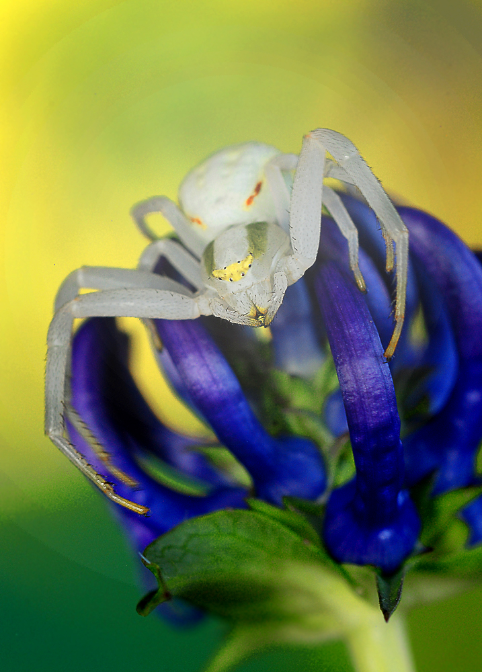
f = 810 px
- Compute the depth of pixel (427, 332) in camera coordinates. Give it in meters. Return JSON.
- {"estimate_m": 0.034}
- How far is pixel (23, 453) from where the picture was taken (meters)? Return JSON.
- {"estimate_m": 0.036}
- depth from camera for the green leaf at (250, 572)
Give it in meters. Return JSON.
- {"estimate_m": 0.030}
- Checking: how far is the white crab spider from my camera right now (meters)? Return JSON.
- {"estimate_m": 0.035}
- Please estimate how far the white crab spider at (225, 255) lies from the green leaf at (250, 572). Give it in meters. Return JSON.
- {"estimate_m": 0.013}
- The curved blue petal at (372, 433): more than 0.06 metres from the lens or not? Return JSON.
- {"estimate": false}
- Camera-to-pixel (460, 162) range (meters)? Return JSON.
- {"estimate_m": 0.032}
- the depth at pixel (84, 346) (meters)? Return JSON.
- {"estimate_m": 0.037}
